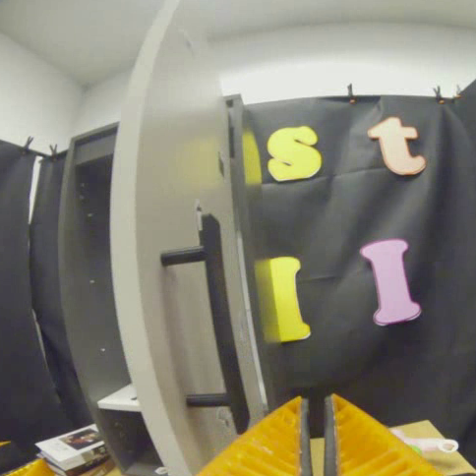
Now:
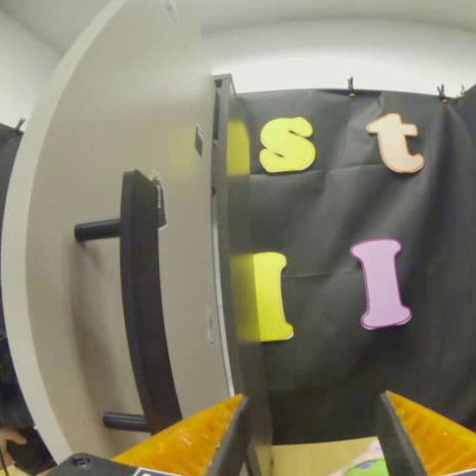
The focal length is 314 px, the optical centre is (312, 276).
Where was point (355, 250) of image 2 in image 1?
[364, 251]
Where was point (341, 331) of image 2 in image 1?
[356, 329]
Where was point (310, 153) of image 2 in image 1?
[316, 161]
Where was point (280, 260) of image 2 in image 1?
[295, 264]
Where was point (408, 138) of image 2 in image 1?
[409, 140]
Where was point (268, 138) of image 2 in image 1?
[276, 147]
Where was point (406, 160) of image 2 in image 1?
[408, 163]
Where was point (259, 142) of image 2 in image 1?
[267, 152]
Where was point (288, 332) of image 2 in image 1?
[305, 332]
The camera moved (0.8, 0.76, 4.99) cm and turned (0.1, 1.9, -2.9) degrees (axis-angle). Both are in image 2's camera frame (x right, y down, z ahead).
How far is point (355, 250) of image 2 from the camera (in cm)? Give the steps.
In image 1: (364, 251)
Lens distortion: small
Corrected for the turn = (364, 251) rotated by (-0.1, -1.9, 2.9) degrees = (355, 254)
Disparity in y = 254 - 250 = 4 px, too small to triangulate
Depth by eye ≈ 86.5 cm
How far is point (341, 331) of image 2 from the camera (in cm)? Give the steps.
In image 1: (356, 329)
Lens distortion: too large to triangulate
Depth by eye ≈ 85.8 cm
